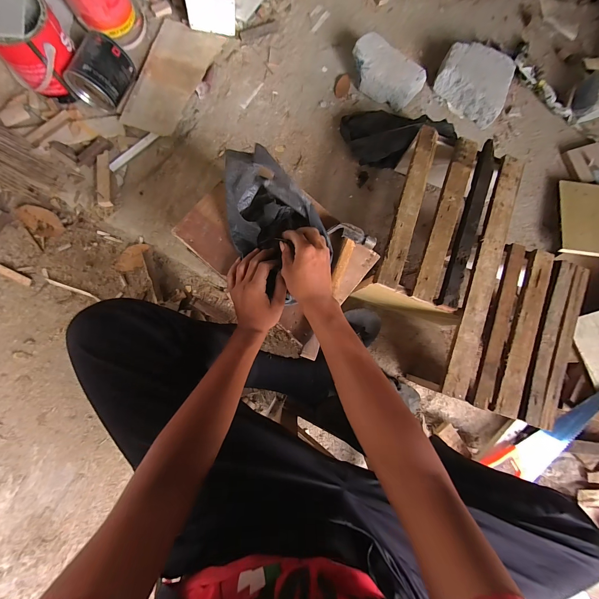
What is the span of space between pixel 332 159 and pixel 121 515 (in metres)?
0.82

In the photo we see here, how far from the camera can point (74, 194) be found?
69.2 centimetres

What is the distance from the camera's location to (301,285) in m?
0.41

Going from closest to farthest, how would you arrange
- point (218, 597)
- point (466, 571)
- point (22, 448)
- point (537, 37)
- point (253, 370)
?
point (466, 571), point (218, 597), point (253, 370), point (22, 448), point (537, 37)

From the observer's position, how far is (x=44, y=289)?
68.9 centimetres

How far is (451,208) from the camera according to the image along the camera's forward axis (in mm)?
590

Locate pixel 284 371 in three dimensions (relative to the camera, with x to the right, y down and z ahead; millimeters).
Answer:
(-33, 153, 587)

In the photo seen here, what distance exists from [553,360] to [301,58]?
3.309 ft

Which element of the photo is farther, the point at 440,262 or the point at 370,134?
the point at 370,134

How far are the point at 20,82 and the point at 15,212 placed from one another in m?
0.32

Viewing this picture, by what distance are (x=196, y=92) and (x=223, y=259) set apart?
56.5 cm

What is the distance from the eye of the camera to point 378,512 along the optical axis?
40.6cm

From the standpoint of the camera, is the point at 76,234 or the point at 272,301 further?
the point at 76,234

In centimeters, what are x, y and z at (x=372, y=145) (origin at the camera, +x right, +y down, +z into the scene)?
(18.7, -39.4, 70.3)

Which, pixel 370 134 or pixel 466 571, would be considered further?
pixel 370 134

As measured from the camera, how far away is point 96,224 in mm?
704

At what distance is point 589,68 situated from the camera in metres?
0.86

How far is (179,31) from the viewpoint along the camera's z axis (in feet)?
2.50

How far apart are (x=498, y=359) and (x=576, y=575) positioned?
0.32m

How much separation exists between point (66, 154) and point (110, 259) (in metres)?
0.28

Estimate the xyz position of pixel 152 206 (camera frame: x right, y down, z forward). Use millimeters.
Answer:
(-375, -238, 701)

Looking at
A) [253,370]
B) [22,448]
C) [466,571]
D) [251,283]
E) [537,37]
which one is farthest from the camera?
[537,37]

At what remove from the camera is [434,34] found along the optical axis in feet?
2.69
